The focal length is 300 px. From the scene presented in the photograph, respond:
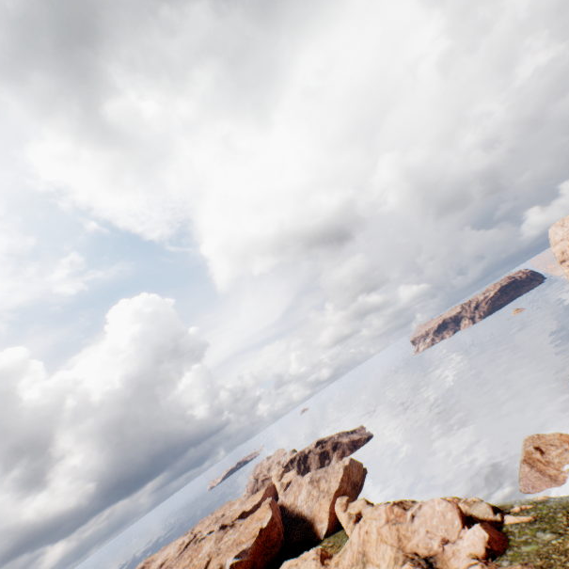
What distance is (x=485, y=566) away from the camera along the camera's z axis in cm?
3122

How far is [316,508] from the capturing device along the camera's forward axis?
73.7 metres

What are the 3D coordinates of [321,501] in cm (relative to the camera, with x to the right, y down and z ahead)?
(922, 5352, 7411)

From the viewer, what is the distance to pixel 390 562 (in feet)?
125

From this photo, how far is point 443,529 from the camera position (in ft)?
130

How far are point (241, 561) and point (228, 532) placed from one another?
2704 centimetres

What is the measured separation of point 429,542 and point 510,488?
2057 cm

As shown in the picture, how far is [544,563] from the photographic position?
2940cm

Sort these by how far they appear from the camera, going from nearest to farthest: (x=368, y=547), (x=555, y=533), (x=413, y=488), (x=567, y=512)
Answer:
1. (x=555, y=533)
2. (x=567, y=512)
3. (x=368, y=547)
4. (x=413, y=488)

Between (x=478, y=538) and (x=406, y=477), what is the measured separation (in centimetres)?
4021

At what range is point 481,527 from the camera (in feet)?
121

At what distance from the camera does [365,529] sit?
45380mm

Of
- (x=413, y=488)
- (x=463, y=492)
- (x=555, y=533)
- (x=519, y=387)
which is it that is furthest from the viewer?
(x=519, y=387)

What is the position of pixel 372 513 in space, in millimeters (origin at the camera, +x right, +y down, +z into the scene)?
(14004, 35915, 47124)

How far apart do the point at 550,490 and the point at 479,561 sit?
21.1 m

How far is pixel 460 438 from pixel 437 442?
23.3 feet

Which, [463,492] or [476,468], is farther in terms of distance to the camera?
[476,468]

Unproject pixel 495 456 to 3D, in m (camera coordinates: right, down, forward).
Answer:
(41.43, 33.77, 58.29)

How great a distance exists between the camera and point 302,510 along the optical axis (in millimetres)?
79279

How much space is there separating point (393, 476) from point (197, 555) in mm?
54015

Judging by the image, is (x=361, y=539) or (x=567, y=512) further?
(x=361, y=539)

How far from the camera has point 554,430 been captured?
54.7 m

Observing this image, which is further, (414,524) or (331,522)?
(331,522)
